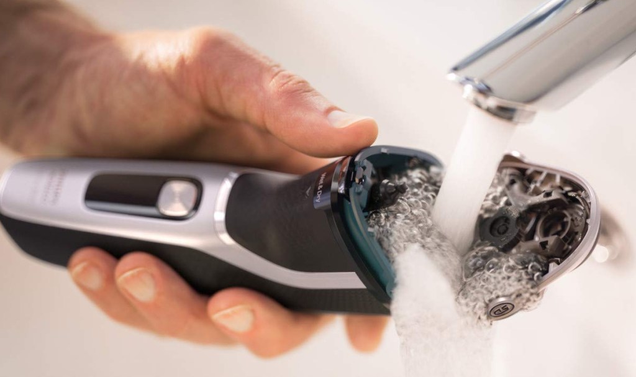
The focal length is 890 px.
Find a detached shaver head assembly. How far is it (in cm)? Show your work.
Pixel: (533, 229)
Edges: (484, 314), (566, 171)
Size in pixels = √((566 − 484)² + (314 − 171)²) = 165 px
Actual size ≈ 5.2 cm
Depth = focal length × actual size / size in pixels = 890 × 5.2 / 165 = 28.0 cm
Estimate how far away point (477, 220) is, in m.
0.291
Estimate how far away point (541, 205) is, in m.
0.283
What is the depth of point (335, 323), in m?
0.424
